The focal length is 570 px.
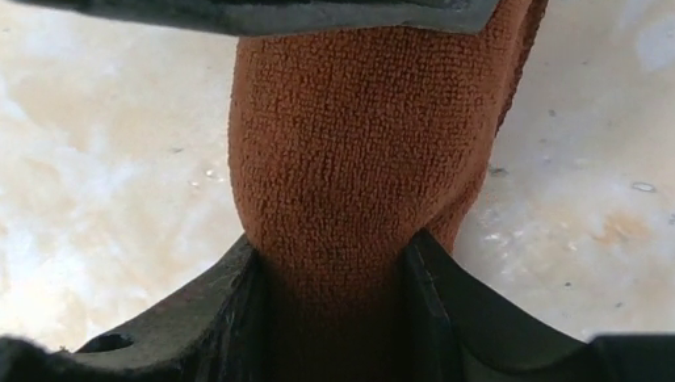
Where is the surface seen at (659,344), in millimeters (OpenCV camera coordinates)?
(20, 9, 34)

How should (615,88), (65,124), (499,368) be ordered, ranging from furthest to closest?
1. (65,124)
2. (615,88)
3. (499,368)

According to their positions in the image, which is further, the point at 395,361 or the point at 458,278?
the point at 395,361

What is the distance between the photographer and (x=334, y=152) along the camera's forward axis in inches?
4.24

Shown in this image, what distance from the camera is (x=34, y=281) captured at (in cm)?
20.0

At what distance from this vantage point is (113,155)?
0.607ft

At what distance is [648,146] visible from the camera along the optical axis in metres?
0.159

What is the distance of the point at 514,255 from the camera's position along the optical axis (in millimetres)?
173

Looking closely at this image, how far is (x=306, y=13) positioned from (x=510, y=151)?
4.45 inches

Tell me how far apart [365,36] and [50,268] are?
15.0 centimetres

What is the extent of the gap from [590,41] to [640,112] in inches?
0.99

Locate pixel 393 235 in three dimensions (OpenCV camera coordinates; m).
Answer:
(0.012, 0.009, 0.116)

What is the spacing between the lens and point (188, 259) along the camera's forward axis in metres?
0.189

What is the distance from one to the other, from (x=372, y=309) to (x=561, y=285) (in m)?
0.082

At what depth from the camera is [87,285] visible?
197 millimetres

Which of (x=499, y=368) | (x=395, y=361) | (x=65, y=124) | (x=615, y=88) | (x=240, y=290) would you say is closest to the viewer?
(x=499, y=368)

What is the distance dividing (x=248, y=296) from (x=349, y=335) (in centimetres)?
2.8

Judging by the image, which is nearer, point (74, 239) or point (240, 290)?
point (240, 290)

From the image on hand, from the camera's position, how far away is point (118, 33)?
0.176 m

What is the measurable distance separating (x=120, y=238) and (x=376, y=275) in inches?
4.27

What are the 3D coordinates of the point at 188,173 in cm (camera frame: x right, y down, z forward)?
(-4.7, -0.6, 18.3)

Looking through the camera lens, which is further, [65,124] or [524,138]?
[65,124]

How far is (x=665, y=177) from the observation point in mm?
161
